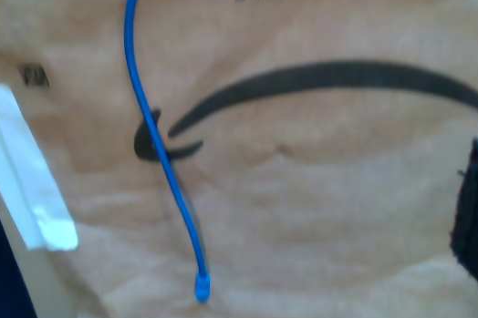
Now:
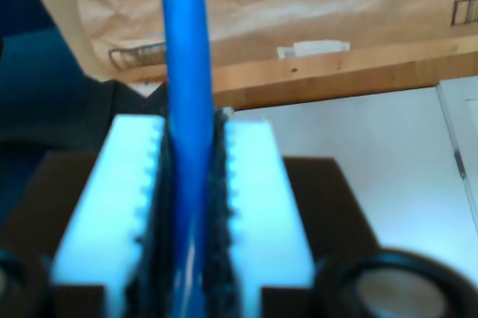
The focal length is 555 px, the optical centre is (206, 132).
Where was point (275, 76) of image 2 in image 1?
out of view
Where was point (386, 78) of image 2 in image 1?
out of view
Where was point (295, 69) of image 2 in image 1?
out of view
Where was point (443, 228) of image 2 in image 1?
out of view
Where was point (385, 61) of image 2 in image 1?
out of view
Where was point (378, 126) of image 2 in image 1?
out of view
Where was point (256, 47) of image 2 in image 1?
out of view
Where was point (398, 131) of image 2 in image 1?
out of view
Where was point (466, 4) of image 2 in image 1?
out of view
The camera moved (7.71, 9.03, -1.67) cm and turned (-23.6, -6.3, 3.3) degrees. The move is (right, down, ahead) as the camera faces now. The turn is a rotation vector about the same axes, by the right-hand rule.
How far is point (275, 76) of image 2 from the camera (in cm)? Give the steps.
Match in image 1: out of view, so can't triangulate
Estimated depth ~ 79.6 cm
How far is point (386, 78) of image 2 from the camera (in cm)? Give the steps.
Match in image 1: out of view, so can't triangulate
Estimated depth ~ 205.9 cm
